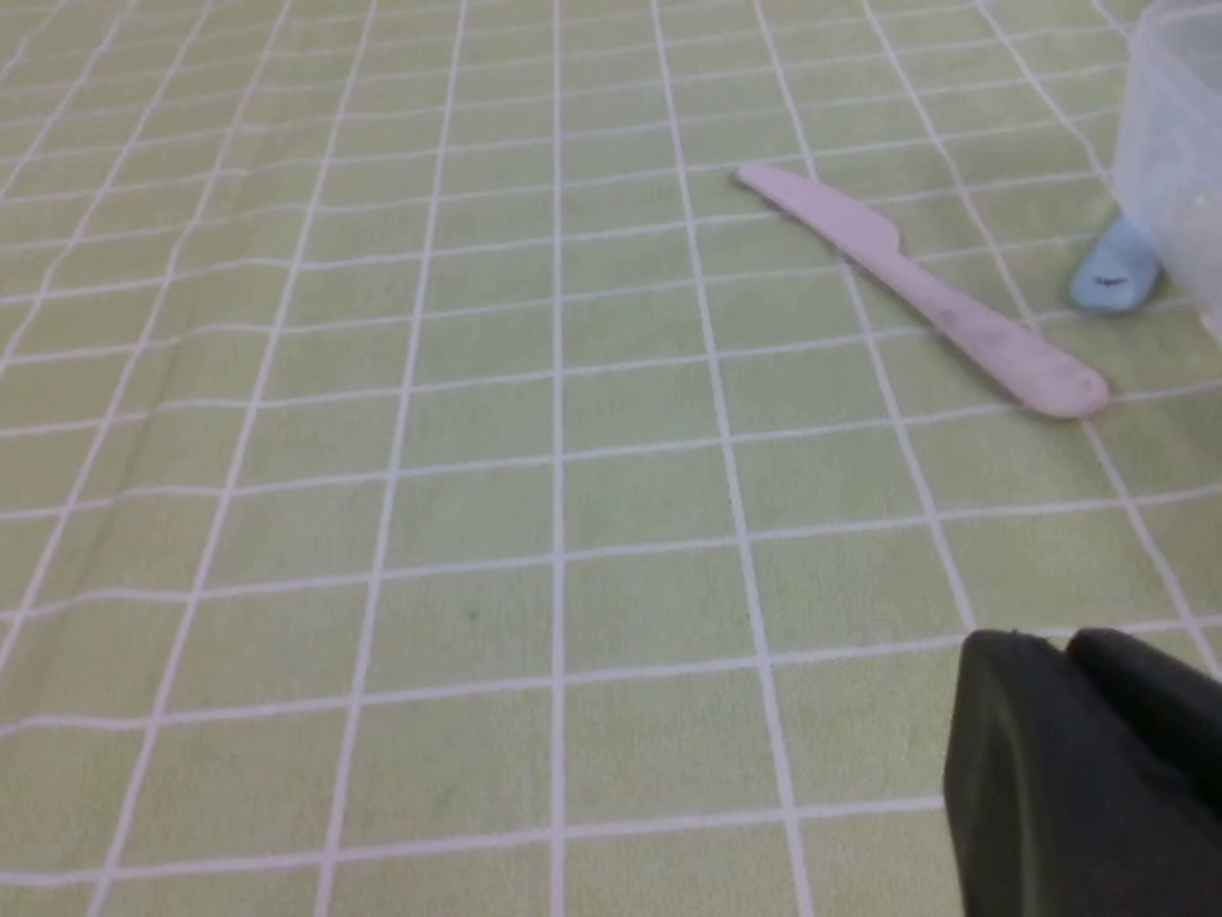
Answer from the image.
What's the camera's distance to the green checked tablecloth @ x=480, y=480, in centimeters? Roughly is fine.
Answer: 33 centimeters
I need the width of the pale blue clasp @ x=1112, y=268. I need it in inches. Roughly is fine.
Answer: 1 inch
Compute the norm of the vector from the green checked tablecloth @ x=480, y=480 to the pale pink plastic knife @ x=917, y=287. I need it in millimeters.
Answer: 153 millimeters
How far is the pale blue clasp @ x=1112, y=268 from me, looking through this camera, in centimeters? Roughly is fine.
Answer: 36 centimeters
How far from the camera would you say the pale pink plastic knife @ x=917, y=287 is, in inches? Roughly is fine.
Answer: 15 inches
